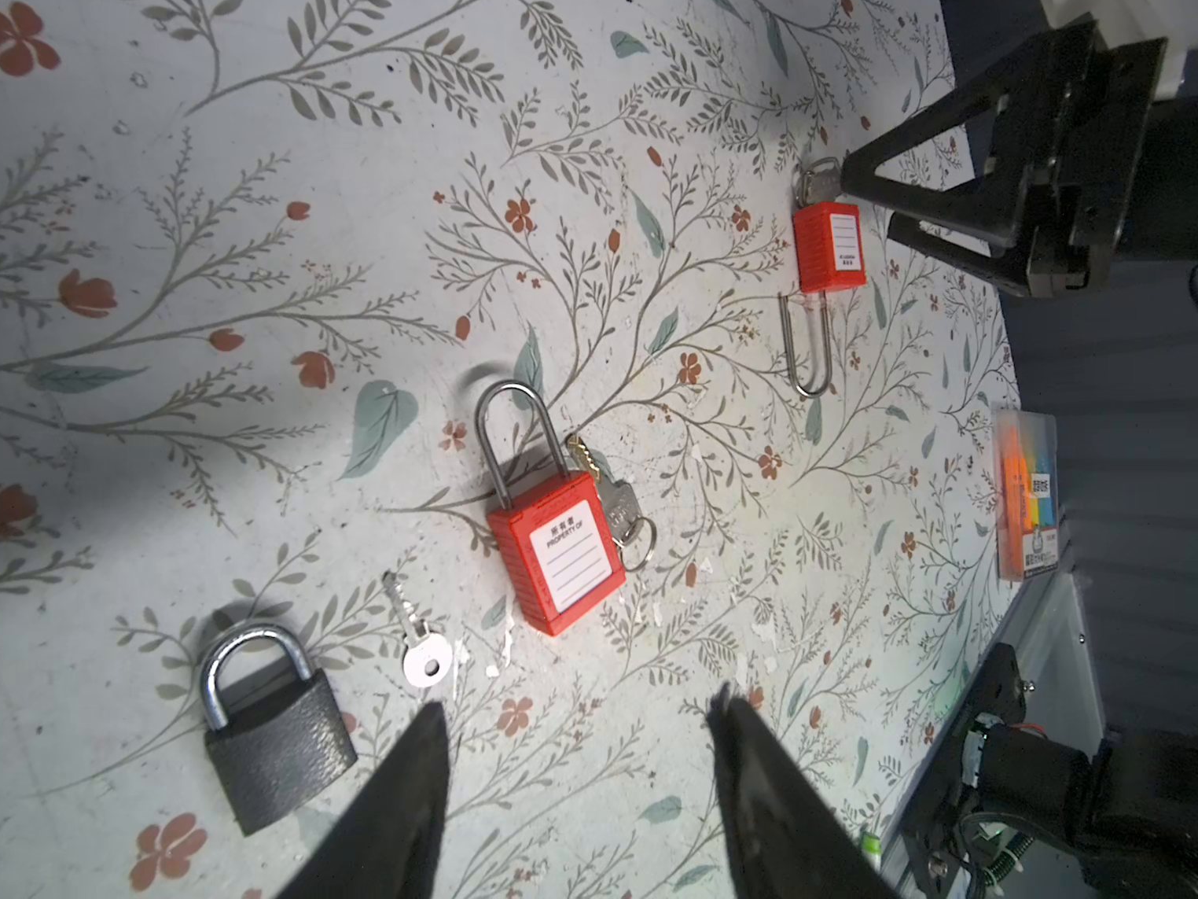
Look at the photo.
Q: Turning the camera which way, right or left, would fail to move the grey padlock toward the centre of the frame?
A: right
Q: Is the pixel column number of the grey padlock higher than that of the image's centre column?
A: no
